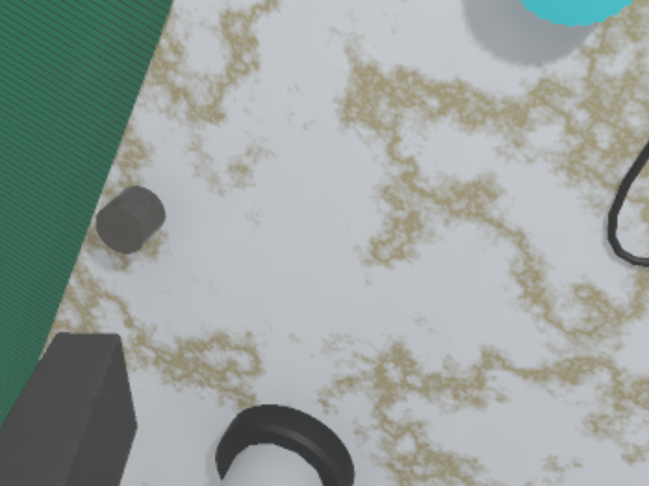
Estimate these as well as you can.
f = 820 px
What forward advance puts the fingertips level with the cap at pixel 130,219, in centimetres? 28.7 centimetres in the pointing direction.
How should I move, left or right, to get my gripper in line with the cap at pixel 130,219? Looks like left.
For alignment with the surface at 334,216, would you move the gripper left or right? Left, that's it.
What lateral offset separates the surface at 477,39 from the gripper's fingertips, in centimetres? That's 4.0 centimetres right.
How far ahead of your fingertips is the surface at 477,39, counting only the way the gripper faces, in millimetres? 269 millimetres forward.
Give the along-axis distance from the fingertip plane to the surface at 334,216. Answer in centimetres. About 28.1 centimetres.
